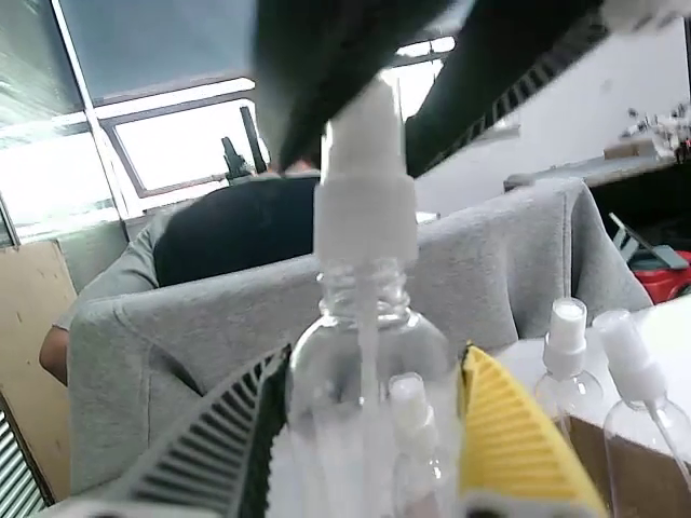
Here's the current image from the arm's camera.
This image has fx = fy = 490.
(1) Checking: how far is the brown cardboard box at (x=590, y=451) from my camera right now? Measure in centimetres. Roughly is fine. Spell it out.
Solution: Twenty-eight centimetres.
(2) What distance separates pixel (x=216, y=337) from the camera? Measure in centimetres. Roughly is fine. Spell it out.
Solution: Thirty-five centimetres.
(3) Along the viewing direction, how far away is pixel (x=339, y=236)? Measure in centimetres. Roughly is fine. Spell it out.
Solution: Eleven centimetres.
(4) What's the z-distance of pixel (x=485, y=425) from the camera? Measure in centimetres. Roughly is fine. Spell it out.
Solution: Nine centimetres.
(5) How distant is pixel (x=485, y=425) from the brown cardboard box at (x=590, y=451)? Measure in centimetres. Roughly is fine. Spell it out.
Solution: Twenty-three centimetres.
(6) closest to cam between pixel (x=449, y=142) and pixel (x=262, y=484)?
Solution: Pixel (x=262, y=484).
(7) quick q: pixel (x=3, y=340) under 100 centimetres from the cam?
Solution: Yes.
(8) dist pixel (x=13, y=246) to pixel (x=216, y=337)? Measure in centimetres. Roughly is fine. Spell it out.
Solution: Sixty-seven centimetres.
